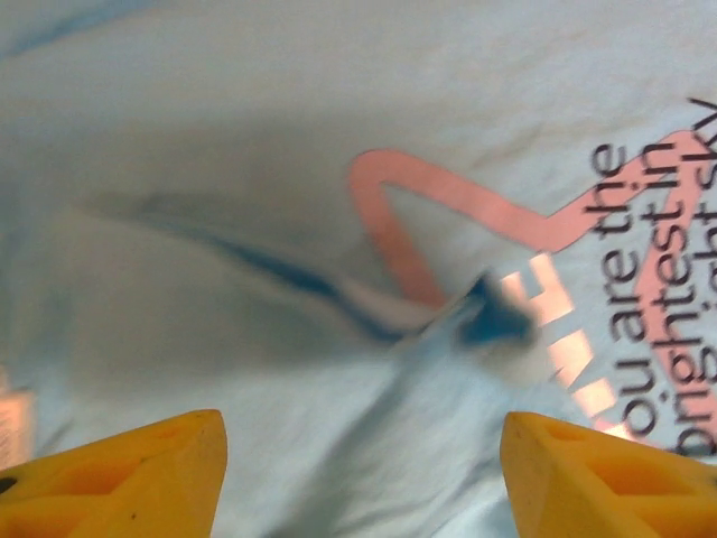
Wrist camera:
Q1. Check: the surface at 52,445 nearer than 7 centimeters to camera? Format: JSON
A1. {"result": false}

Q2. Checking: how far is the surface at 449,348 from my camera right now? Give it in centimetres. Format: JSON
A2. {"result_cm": 15.8}

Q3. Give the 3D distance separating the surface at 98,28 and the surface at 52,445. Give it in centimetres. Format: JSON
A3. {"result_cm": 14.9}

